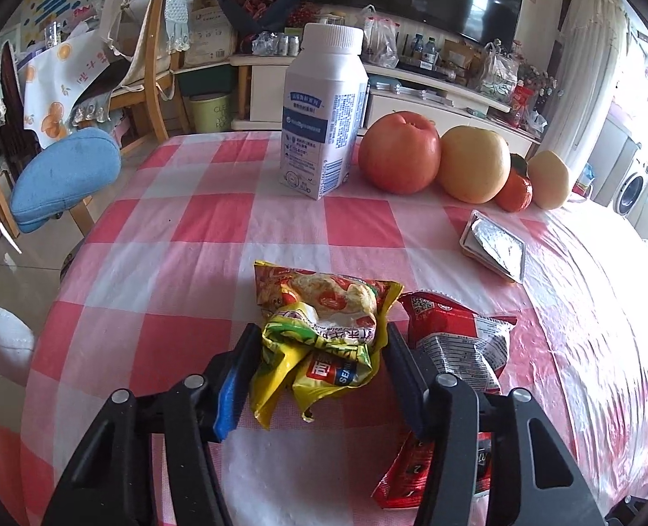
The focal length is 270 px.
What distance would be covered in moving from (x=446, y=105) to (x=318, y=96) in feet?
4.17

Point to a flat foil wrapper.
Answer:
[492,247]

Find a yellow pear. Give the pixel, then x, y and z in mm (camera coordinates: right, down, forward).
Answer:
[473,164], at (132, -87, 197)

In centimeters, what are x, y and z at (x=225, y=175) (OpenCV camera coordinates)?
(-9.0, -8.0, 22.1)

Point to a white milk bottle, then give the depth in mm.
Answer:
[322,115], 154 mm

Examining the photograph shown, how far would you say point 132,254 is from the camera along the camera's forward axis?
5.99 inches

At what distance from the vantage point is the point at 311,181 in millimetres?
197

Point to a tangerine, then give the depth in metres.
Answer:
[514, 190], 0.218 metres

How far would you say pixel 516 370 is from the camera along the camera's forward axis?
4.97 inches

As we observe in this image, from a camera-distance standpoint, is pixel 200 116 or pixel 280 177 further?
pixel 200 116

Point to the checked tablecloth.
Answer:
(184, 218)

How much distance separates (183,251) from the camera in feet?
0.52

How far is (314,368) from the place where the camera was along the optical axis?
8.7cm

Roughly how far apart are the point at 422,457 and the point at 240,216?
187mm

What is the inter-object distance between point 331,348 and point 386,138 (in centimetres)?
17.0

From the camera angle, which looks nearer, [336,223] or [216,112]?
[336,223]

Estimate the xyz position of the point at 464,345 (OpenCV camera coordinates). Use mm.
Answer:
(65, 39, 107)

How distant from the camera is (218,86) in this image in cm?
99.9

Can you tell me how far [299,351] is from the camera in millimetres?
90

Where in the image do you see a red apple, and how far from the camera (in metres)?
(397, 151), 0.190 metres

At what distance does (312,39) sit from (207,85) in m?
1.25

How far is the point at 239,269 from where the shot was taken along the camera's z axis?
0.16 meters
